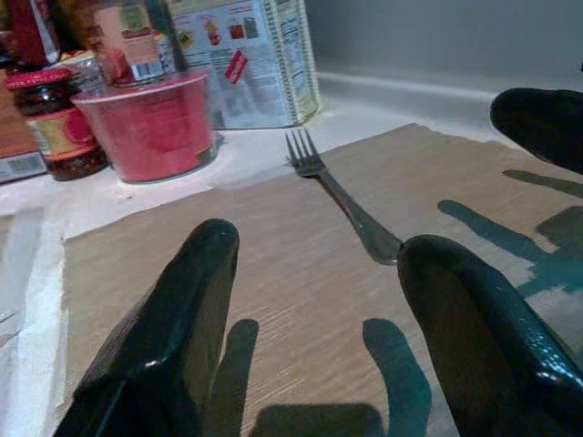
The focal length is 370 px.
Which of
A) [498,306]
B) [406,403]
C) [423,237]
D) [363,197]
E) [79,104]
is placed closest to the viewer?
[498,306]

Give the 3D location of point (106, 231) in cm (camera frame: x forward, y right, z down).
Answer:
(27.2, -14.1, 1.1)

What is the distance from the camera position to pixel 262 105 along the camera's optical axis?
1.433 ft

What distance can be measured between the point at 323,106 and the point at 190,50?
184 millimetres

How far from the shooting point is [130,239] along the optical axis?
25.5 cm

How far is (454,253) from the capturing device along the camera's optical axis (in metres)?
0.083

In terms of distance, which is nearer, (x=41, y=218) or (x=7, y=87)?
(x=41, y=218)

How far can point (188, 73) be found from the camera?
1.207ft

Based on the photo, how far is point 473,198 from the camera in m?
0.239

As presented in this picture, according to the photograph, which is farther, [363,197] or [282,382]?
[363,197]

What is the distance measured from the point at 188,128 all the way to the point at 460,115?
10.12 inches

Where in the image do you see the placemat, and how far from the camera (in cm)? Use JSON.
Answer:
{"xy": [272, 274], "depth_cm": 19.9}

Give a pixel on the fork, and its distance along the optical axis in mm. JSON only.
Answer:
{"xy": [342, 205], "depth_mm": 254}

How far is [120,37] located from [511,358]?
388mm

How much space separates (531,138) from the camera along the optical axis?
0.153 meters

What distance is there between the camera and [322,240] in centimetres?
22.1

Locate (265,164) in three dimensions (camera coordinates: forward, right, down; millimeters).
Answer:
(354, -28, -51)

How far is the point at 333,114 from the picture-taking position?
0.466 metres

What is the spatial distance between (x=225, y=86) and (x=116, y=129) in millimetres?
161
